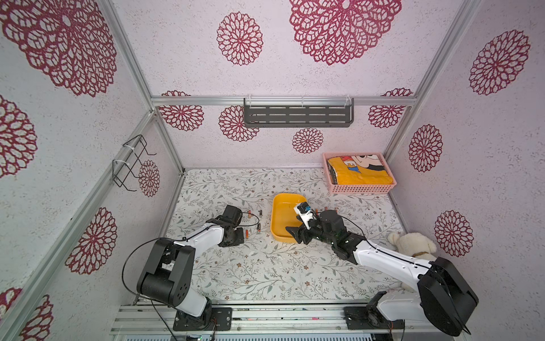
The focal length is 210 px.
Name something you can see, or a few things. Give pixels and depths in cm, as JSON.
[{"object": "pink perforated plastic basket", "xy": [347, 173], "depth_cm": 109.0}, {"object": "aluminium rail frame", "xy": [216, 321], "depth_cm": 74.8}, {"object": "yellow cartoon towel", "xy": [360, 169], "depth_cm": 113.8}]
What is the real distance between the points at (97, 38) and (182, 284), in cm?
81.3
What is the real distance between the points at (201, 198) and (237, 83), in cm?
58.6
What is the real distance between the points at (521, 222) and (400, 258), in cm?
38.7
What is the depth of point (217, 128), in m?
1.081
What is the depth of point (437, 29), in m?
0.770
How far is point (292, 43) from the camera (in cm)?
79.8
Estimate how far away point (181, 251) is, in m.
0.470
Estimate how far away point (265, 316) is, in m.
0.772
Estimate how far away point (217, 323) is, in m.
0.744
